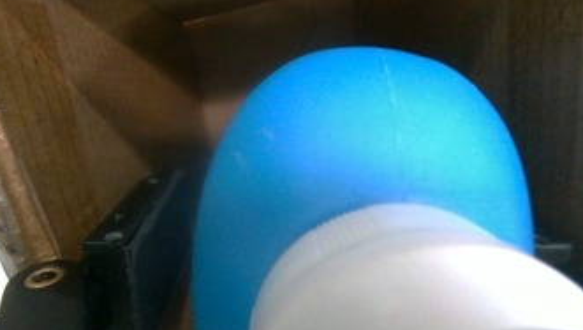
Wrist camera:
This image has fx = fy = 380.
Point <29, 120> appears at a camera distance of 6.8 centimetres.
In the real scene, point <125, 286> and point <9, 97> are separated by 4.1 centimetres, point to point.
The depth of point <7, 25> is 6.9 centimetres.
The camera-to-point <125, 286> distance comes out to 7.0 centimetres.
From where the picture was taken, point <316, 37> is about 20.6 centimetres away.
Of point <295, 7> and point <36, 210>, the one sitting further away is point <295, 7>.
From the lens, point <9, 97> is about 6.7 centimetres away.
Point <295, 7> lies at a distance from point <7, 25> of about 15.4 centimetres.
